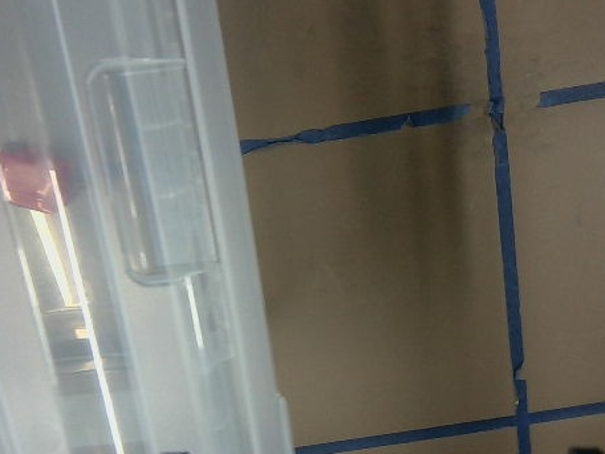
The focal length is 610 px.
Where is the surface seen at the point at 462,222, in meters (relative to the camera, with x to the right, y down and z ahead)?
(0.112, -0.003, 0.425)

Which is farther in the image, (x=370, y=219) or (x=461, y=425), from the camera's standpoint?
(x=461, y=425)

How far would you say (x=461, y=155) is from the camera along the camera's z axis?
1.357 feet

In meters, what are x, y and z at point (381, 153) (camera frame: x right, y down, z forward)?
(0.054, -0.050, 0.415)

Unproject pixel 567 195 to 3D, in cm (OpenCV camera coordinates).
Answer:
(18.4, -2.2, 41.8)

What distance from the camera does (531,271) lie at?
432mm

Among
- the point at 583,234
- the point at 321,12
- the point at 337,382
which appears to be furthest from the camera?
the point at 337,382

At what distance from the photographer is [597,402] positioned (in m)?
0.46

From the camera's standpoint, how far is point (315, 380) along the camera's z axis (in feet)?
1.51

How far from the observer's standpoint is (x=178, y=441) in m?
0.28

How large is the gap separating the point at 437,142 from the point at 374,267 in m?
0.10

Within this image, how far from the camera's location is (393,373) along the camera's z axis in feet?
1.50

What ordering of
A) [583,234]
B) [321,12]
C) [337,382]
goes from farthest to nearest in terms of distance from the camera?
[337,382] > [583,234] > [321,12]

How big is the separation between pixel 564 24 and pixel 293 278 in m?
0.25

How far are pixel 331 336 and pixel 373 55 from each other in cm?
20.1

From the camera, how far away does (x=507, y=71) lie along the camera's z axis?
1.307ft

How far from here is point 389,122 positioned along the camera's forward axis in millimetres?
410

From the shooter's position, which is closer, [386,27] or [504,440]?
[386,27]

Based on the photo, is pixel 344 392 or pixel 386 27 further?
pixel 344 392

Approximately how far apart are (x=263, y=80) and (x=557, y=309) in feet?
0.87

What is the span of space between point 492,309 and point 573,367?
0.261 feet

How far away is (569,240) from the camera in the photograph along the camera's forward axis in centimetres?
42.6

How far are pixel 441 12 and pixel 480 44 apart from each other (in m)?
0.03
